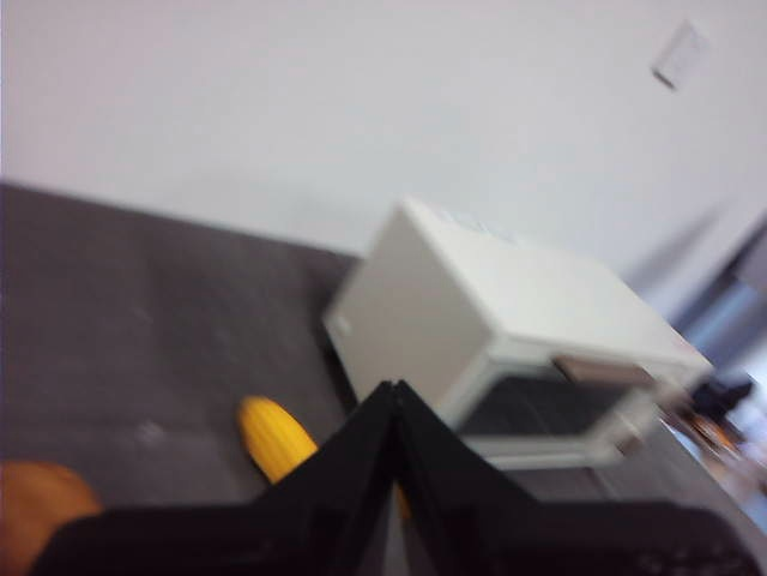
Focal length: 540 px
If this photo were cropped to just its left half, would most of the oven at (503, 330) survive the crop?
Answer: no
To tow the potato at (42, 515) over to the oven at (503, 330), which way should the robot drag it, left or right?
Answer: right
